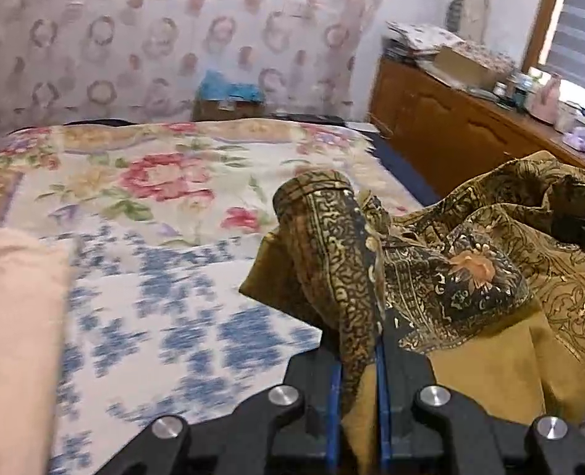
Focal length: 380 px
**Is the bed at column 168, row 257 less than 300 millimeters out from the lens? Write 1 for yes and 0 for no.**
0

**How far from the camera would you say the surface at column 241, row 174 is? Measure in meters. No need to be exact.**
1.08 meters.

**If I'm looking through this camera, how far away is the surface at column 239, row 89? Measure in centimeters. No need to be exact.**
188 centimeters.

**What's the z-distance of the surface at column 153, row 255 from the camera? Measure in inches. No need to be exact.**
25 inches.

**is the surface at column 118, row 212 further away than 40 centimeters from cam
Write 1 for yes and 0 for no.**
1

